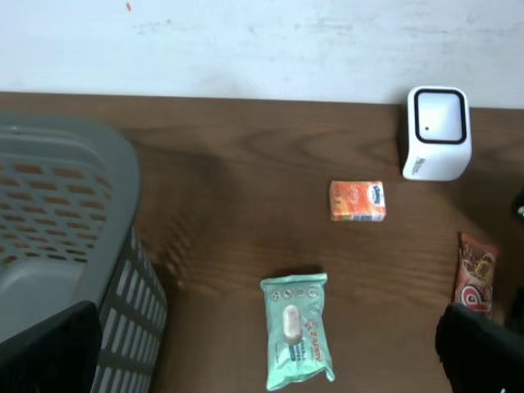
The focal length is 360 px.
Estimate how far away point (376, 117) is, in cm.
61.6
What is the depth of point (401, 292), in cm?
46.2
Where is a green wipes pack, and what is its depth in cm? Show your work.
Location: (294, 293)
Edges: (269, 333), (323, 329)
Span in the image = sqrt((323 - 269)^2 + (333 - 329)^2) = 54 px
True span ≈ 6.4 cm
Distance from the camera = focal length * true span / span in the image = 360 * 6.4 / 54 = 42.7 cm
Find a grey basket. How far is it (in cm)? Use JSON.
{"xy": [27, 179], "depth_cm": 30.0}
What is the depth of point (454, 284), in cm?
46.3
